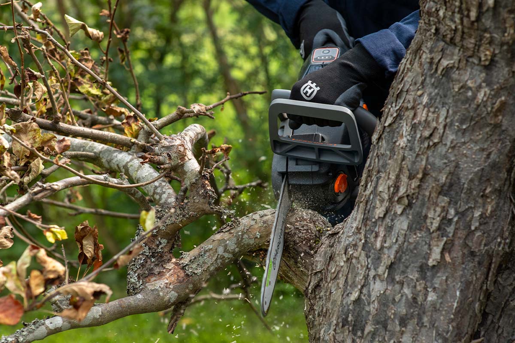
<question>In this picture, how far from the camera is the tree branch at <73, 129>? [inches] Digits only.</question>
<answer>45.9</answer>
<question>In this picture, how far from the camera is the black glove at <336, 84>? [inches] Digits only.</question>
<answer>42.6</answer>
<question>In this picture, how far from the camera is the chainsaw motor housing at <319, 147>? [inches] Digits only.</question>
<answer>43.6</answer>
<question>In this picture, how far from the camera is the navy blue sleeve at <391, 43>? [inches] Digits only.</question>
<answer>42.3</answer>
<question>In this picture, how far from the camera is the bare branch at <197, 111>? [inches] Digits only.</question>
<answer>49.9</answer>
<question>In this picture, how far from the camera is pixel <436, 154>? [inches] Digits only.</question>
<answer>34.0</answer>
